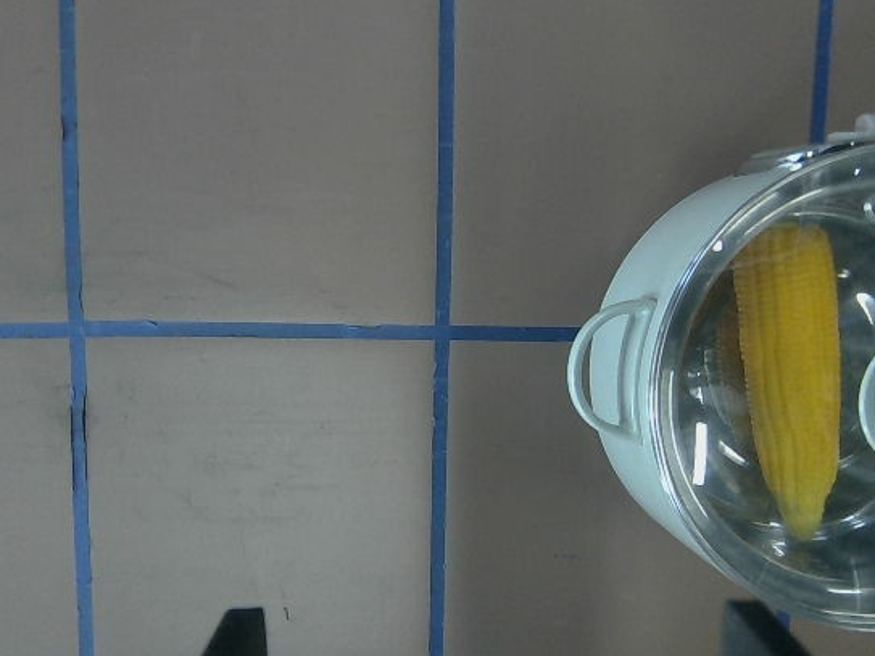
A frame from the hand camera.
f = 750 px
Across and up/down, how far is the corn located at <785, 282> from where the TCP is pointing? -> 177 millimetres right / 70 millimetres up
Along the line the hand is pointing, how far ahead of the fingertips does the corn located at <785, 282> lie? -> 244 millimetres
